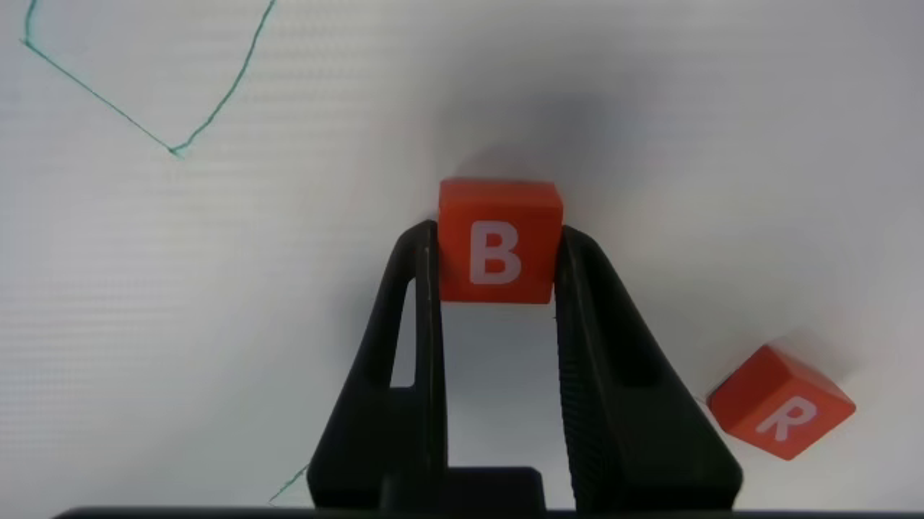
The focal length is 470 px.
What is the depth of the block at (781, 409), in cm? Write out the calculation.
Real size ~ 3.3 cm
Edges: (740, 368), (814, 441)
Size in pixels = sqrt((814 - 740)**2 + (441 - 368)**2) = 104 px
Distance = focal length * real size / size in pixels = 470 * 3.3 / 104 = 14.9 cm
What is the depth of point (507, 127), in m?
0.121
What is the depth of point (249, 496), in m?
0.188
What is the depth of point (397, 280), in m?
0.107
